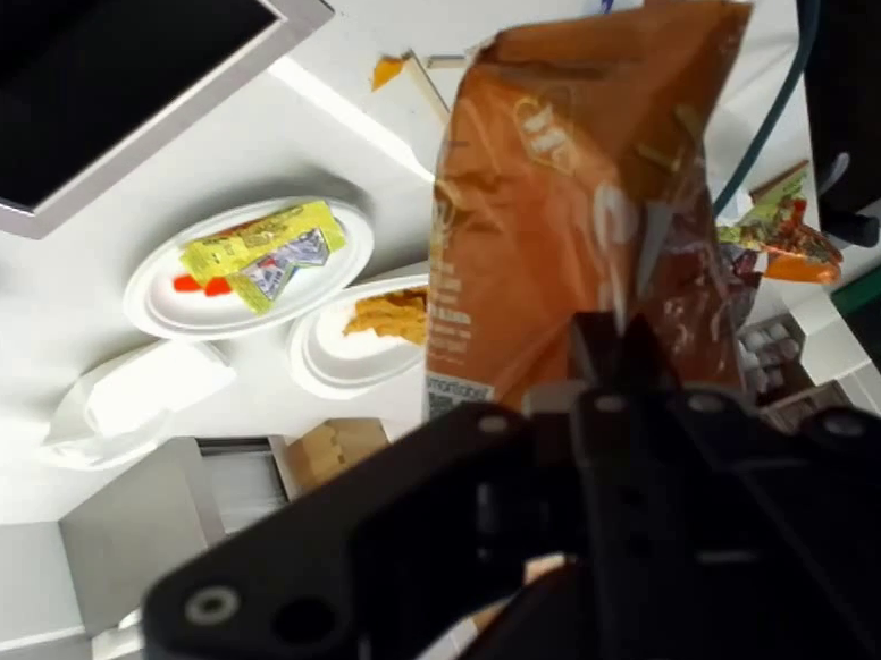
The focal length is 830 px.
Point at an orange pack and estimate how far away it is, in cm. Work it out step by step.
Pixel: (571, 201)
Endpoints: (435, 200), (710, 207)
Size in pixels = √((710 - 435)² + (207 - 200)²) = 275 px
Physical size ≈ 5.7 cm
Distance = focal length · physical size / size in pixels = 830 · 5.7 / 275 = 17.2 cm
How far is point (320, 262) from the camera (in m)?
0.512
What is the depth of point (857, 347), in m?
1.313
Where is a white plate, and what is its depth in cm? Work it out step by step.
Pixel: (193, 318)
Endpoints: (124, 310), (370, 228)
Size in pixels = √((370 - 124)² + (310 - 228)²) = 259 px
Physical size ≈ 14.9 cm
Distance = focal length · physical size / size in pixels = 830 · 14.9 / 259 = 47.7 cm
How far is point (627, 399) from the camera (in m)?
0.129
